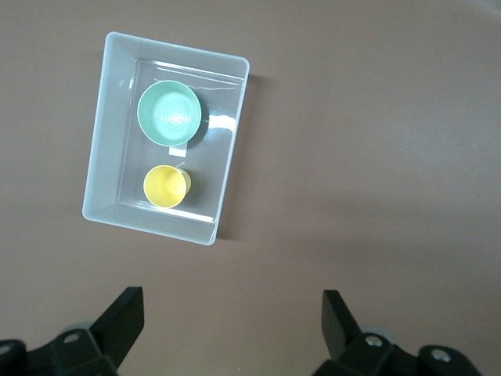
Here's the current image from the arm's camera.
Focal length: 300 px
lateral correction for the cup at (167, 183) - left 6.0 in
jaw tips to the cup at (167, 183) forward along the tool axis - 16.4 in
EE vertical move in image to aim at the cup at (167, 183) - up
